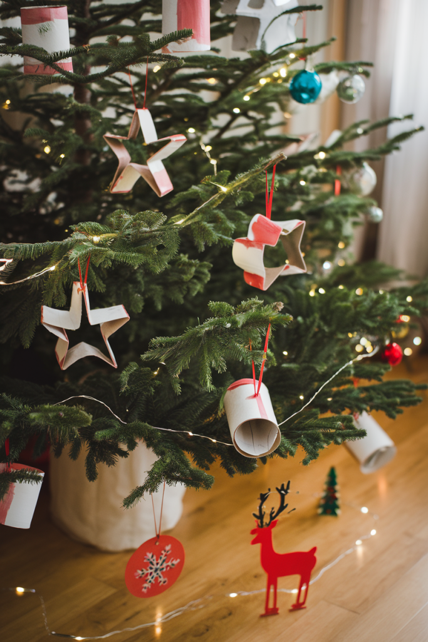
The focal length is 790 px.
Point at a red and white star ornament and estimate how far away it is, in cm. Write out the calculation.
Location: (73, 323)
Edge pixels: (55, 347), (122, 305)
Size in the image = sqrt((122 - 55)^2 + (347 - 305)^2) = 79 px
Real size: about 6.9 cm
Distance = focal length * real size / size in the image = 790 * 6.9 / 79 = 69.0 cm
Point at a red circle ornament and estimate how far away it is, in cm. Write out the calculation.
Location: (155, 566)
Edge pixels: (131, 592), (178, 540)
Size in the image = sqrt((178 - 131)^2 + (592 - 540)^2) = 70 px
Real size: about 6.7 cm
Distance = focal length * real size / size in the image = 790 * 6.7 / 70 = 75.6 cm
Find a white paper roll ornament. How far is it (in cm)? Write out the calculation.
Location: (251, 419)
Edge pixels: (239, 379), (262, 456)
Size in the image = sqrt((262 - 239)^2 + (456 - 379)^2) = 80 px
Real size: about 7.1 cm
Distance = focal length * real size / size in the image = 790 * 7.1 / 80 = 70.1 cm
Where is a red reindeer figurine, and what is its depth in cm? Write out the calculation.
Location: (280, 560)
Edge pixels: (266, 493), (293, 610)
Size in the image = sqrt((293 - 266)^2 + (610 - 493)^2) = 120 px
Real size: about 11.6 cm
Distance = focal length * real size / size in the image = 790 * 11.6 / 120 = 76.4 cm
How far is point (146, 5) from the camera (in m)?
0.79
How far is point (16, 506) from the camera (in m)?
0.69
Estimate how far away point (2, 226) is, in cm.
89.1
